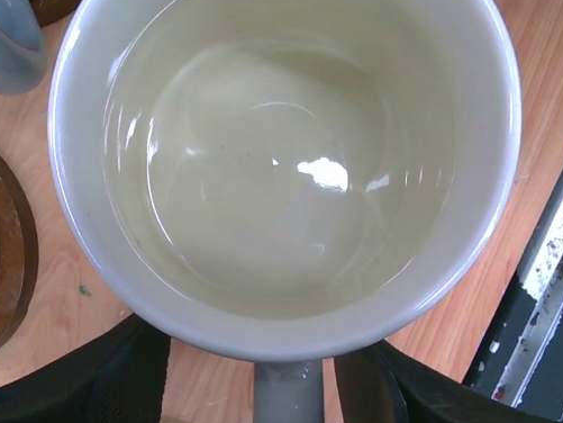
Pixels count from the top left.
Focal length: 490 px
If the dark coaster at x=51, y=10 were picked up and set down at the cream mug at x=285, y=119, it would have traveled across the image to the right.
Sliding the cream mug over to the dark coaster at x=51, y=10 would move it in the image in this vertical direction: up.
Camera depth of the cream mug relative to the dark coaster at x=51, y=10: closer.
